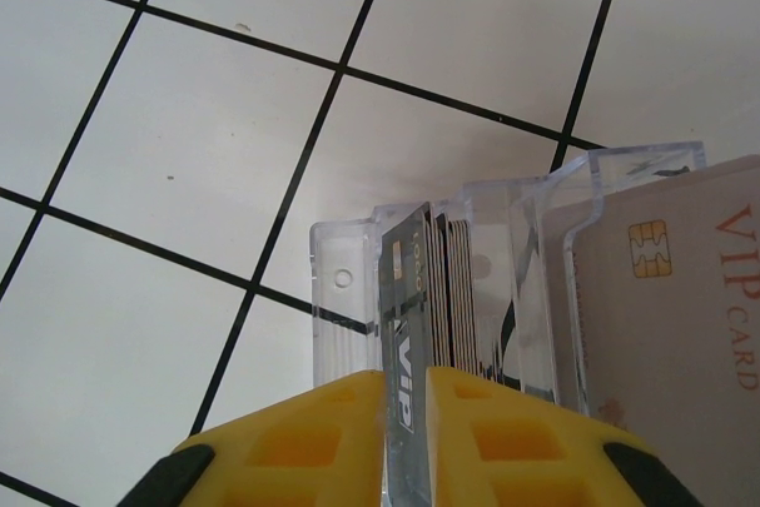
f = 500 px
From fingertips to the dark card seen at (405, 344), what's the distance?
=> That's about 3.8 centimeters.
How far am I from the pale vip card seen at (696, 319), measured at the fingertips?
=> Close to 5.4 centimeters.
